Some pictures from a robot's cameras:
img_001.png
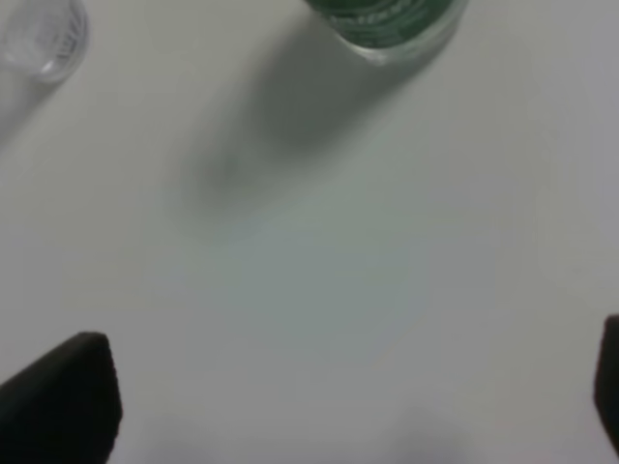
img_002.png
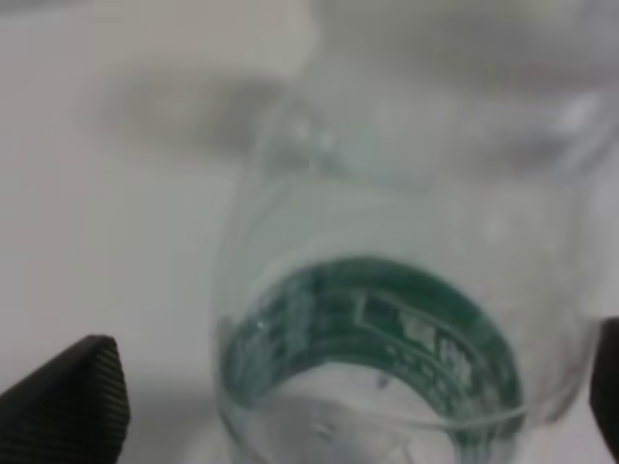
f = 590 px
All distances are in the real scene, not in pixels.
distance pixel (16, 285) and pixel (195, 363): The distance is about 6.7 cm.
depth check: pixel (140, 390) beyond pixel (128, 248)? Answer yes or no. no
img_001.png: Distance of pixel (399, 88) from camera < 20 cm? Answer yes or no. no
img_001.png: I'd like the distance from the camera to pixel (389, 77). That's 24.2 cm.
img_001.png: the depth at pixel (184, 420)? Pixel (184, 420) sits about 26.9 cm away.
